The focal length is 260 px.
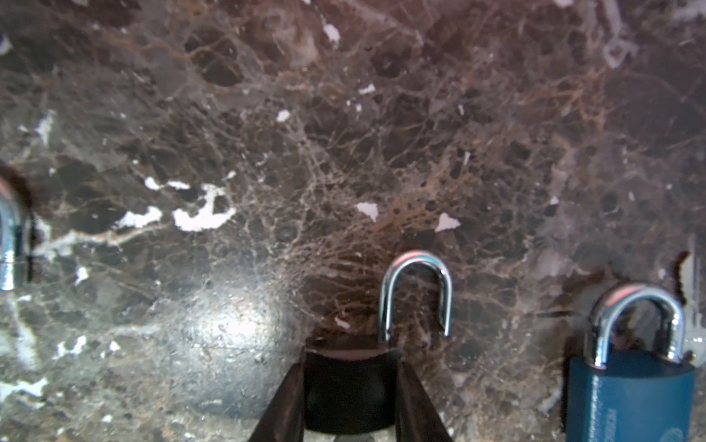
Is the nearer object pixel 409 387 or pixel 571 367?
pixel 409 387

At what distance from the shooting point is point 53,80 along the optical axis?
82mm

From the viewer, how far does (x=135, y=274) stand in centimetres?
8.9

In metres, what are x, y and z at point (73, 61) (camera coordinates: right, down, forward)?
(-0.090, -0.048, 0.082)

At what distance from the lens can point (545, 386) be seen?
99 mm

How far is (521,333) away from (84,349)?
0.535 feet

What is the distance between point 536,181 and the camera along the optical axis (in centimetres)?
9.2

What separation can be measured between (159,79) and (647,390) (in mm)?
187

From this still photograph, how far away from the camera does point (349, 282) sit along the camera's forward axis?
3.63 inches

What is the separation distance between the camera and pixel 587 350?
0.09 meters

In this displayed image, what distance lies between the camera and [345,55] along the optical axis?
0.09 meters

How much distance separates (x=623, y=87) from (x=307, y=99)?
106 mm

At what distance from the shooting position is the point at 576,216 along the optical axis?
0.307ft

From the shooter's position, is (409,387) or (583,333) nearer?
(409,387)

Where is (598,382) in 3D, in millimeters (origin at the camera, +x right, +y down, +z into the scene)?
(83, 51, 87)

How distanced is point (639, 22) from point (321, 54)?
0.10 metres
